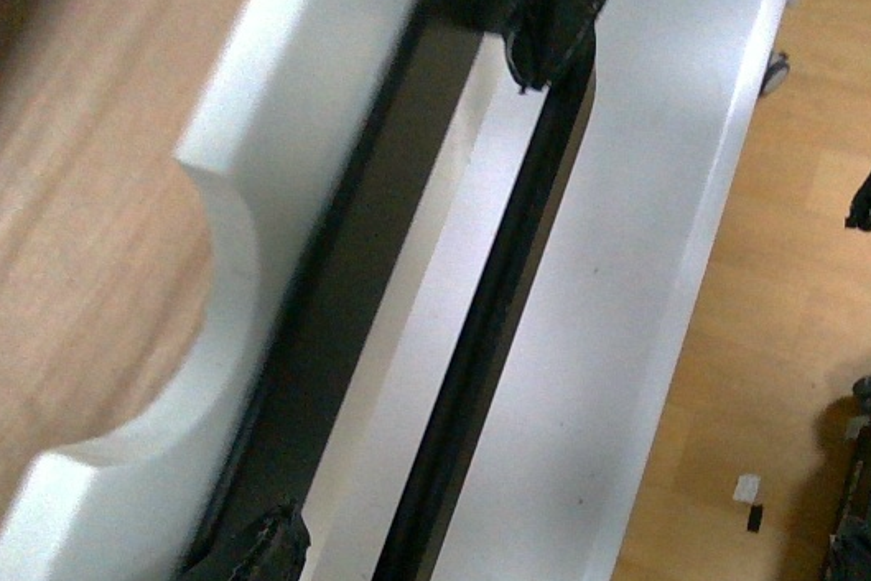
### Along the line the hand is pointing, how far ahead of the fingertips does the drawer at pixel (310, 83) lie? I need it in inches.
1 inch

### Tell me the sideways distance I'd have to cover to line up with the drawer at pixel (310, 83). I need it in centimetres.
left: 4 centimetres

